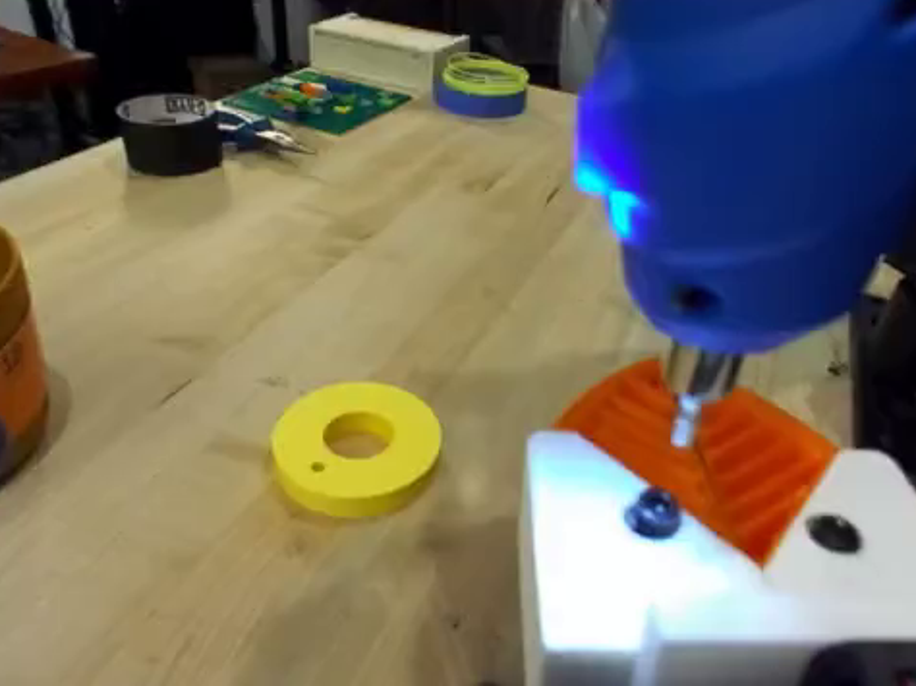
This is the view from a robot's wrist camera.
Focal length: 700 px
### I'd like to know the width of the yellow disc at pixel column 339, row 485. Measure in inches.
Around 3.3in, I'd say.

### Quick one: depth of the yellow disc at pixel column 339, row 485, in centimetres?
Roughly 34.6cm.

